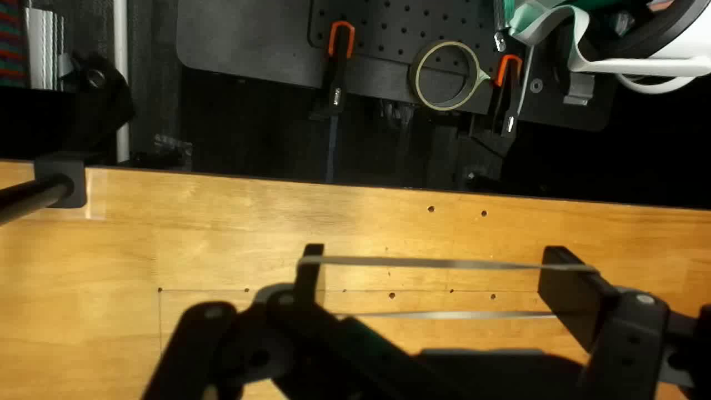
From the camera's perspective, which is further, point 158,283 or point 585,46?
point 158,283

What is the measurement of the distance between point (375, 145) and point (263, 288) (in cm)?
85.7

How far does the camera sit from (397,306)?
590 mm

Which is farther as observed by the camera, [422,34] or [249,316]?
[422,34]

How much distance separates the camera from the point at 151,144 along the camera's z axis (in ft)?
3.818

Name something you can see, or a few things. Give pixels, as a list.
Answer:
- thin pale-grey rubber band (382, 260)

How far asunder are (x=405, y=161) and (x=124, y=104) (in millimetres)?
829

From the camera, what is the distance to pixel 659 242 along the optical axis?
66.1cm

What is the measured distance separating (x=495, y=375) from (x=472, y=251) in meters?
0.526

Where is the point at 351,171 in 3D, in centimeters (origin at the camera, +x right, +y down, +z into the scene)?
(-1.7, -9.8, 131.3)

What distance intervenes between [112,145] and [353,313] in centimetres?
90.4

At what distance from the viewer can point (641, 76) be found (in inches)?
19.41

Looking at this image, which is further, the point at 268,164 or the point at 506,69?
the point at 268,164

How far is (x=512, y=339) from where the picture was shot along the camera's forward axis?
632 mm

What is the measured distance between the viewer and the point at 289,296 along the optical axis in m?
0.117

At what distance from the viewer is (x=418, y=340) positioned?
599 mm

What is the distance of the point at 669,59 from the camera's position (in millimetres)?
415

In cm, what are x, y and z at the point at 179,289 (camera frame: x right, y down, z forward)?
(-22.3, 10.9, 51.3)
